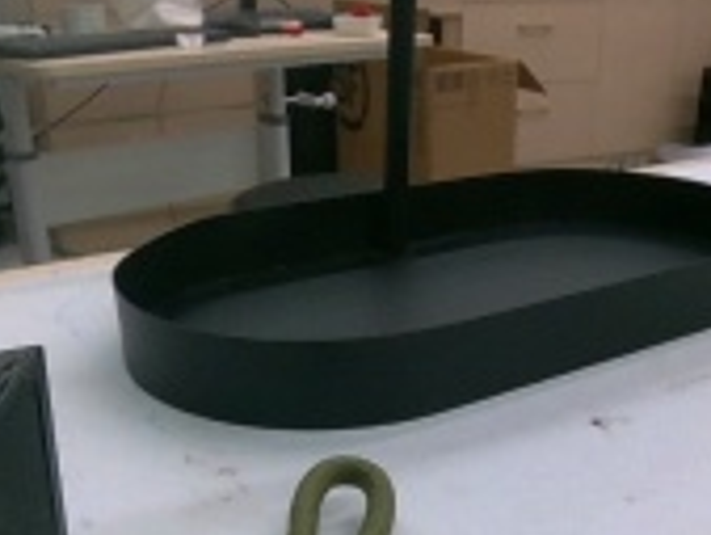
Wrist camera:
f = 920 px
Operator: The surface at (671, 48) from the surface at (553, 40), distance?
Robot: 2.3ft
Operator: distance from camera to the surface at (633, 233)?
Robot: 1.5ft
Operator: Can you tell if the surface at (553, 40) is more than 7ft away from the camera?
Robot: yes
